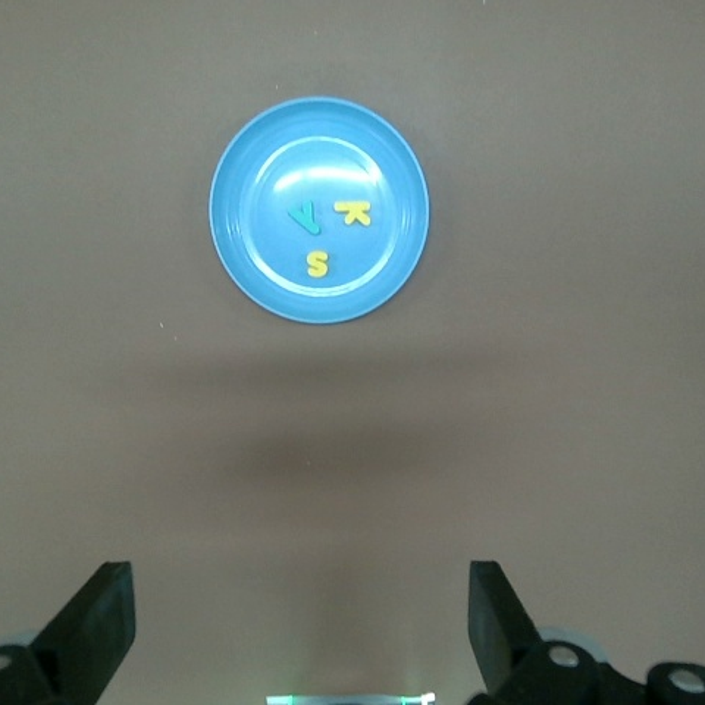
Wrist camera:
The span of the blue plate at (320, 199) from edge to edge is 196 millimetres.
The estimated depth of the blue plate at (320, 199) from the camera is 524 millimetres.
